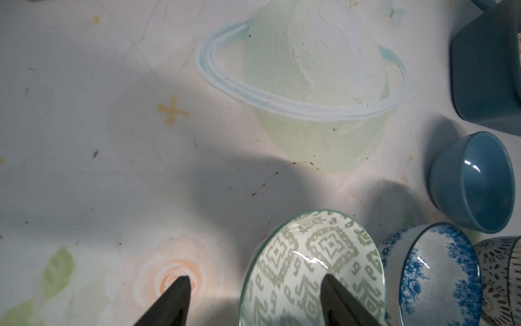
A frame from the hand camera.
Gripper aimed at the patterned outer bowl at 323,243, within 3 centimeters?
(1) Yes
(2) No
2
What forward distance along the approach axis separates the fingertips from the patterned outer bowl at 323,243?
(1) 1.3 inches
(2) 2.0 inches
2
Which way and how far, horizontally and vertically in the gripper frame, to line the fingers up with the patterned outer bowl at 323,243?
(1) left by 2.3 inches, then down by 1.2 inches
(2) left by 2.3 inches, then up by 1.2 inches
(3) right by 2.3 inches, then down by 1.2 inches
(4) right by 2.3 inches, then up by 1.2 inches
3
